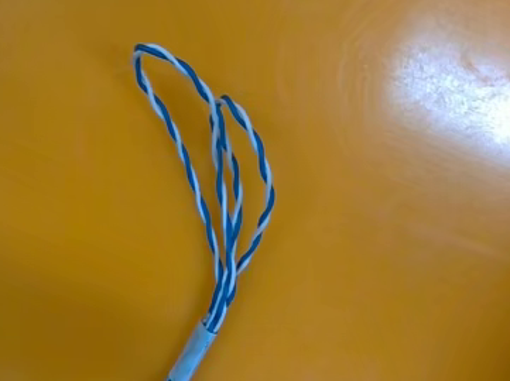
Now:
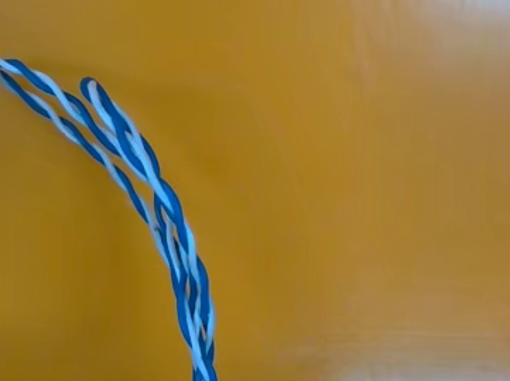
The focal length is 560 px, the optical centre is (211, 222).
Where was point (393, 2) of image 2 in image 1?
[308, 57]
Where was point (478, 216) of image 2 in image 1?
[339, 234]
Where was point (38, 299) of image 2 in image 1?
out of view
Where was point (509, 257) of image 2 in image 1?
[356, 273]
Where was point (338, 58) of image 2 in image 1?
[261, 86]
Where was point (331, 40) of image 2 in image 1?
[259, 71]
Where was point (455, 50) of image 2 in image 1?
[345, 103]
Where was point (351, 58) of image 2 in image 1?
[270, 88]
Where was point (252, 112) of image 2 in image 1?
[190, 107]
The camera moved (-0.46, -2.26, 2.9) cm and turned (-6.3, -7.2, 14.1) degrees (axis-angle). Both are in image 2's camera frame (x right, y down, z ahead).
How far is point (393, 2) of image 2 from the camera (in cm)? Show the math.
Match in image 1: (308, 57)
Lens distortion: small
Without the rotation = (308, 57) rotated by (6.3, 7.2, -14.1) degrees = (333, -47)
Shift in x = 333 - 393 = -60 px
Pixels from centre = 333 - 211 = 122 px
Depth = (focal length × move right - pixels from centre × move ahead) / shift = (560 × (-0.46) - 122 × 2.9) / (-60) = (-257.6 - 353.8) / (-60) = -611.4 / (-60) = 10.2 cm
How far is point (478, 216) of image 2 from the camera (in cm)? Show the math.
Match in image 1: (339, 234)
Lens distortion: small
Without the rotation = (339, 234) rotated by (6.3, 7.2, -14.1) degrees = (407, 130)
Shift in y = 130 - 216 = -86 px
Pixels from centre = 130 - 222 = -92 px
Depth = (focal length × move down - pixels from centre × move ahead) / shift = (560 × (-2.26) - (-92) × 2.9) / (-86) = (-1265.6 - (-266.8)) / (-86) = -998.8 / (-86) = 11.6 cm
